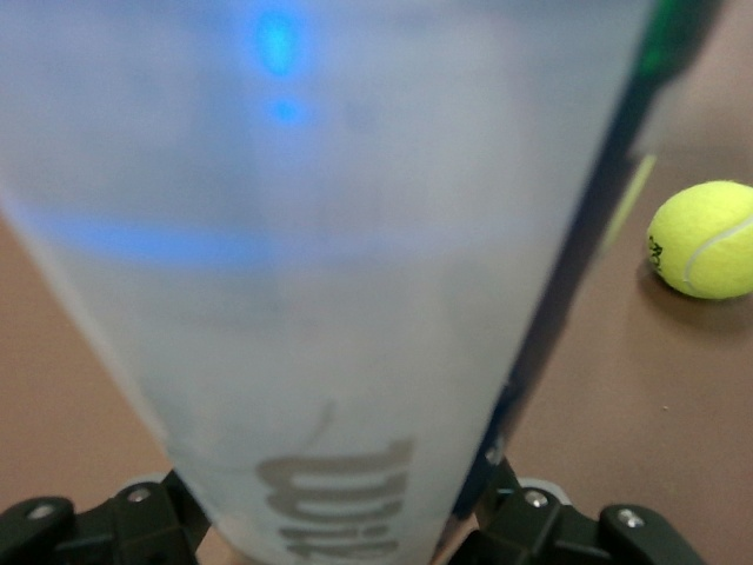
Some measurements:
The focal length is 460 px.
Laterally, the ball lies away from the gripper tips by 186 millimetres right.
From the look of it, the ball is 249 millimetres from the camera.
Viewed through the wrist-mounted camera, the ball is displaced vertically from the gripper's boresight by 83 millimetres up.
